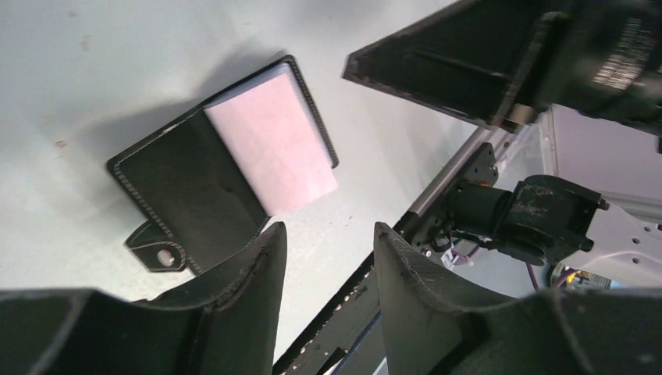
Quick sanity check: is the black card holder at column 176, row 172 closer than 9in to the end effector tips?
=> Yes.
